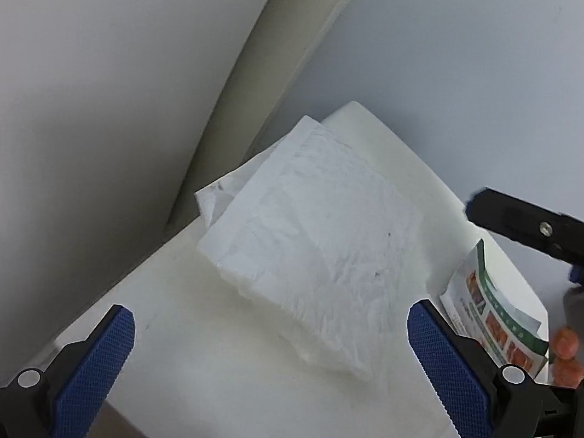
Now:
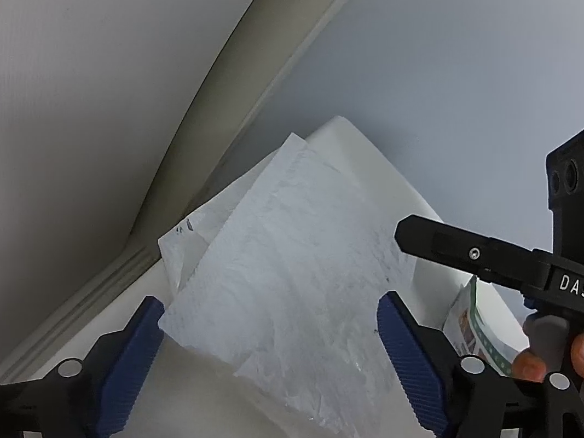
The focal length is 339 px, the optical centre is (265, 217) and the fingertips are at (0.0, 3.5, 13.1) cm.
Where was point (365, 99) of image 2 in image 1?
[377, 85]
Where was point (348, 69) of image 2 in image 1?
[359, 58]
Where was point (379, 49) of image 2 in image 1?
[385, 38]
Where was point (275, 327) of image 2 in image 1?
[290, 264]
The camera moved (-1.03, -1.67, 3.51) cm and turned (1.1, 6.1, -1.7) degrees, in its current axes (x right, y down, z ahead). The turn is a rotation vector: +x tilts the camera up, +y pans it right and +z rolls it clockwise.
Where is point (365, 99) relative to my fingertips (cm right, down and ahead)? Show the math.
Same point in image 1: (377, 85)
Lens distortion: too large to triangulate
Depth ≈ 30.1 cm
Right of the camera ≈ 9.6 cm
Down from the camera ≈ -11.3 cm
Offset = (right, down, depth) - fingertips = (9.6, -11.3, 30.1) - (0.0, 3.5, 13.1) = (9.6, -14.8, 17.0) cm
Would the fingertips close on that exact spot? no
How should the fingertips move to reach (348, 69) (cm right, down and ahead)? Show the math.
Same point in image 1: (359, 58)
Lens distortion: too large to triangulate
Depth ≈ 29.2 cm
Right of the camera ≈ 7.9 cm
Down from the camera ≈ -14.0 cm
Offset = (right, down, depth) - fingertips = (7.9, -14.0, 29.2) - (0.0, 3.5, 13.1) = (7.9, -17.5, 16.1) cm
Would the fingertips close on that exact spot? no
